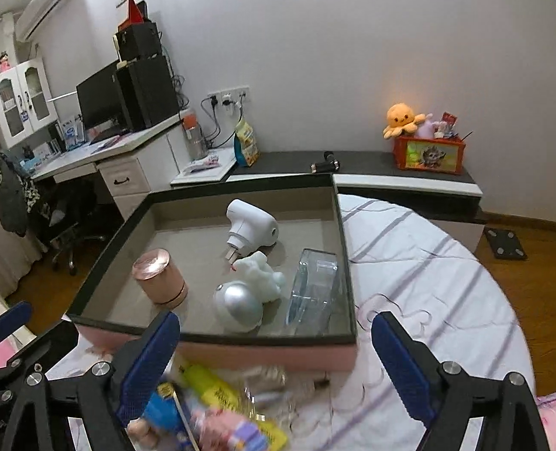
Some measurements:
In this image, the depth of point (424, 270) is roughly 25.0 centimetres.
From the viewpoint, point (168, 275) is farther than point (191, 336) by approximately 7.2 centimetres.
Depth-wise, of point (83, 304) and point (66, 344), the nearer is point (66, 344).
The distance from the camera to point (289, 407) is 16.7 centimetres.
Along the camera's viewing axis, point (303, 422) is 15.5 centimetres out.
